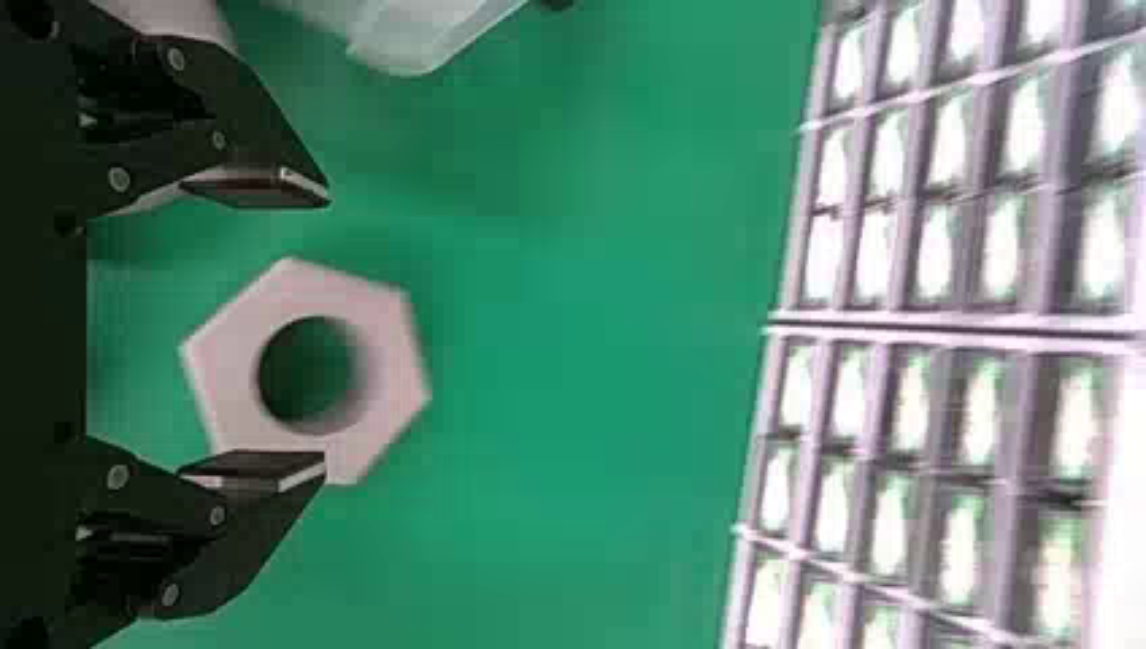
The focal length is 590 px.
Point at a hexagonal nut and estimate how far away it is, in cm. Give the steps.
Position in the image: (301, 290)
Edge pixels: (193, 336), (425, 402)
Size in the image = sqrt((425 - 193)**2 + (402 - 336)**2) = 241 px
Physical size ~ 9.3 cm
Depth = focal length * physical size / size in the image = 590 * 9.3 / 241 = 22.8 cm
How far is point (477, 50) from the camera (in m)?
0.323
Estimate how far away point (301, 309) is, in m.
0.232
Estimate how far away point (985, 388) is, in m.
0.332
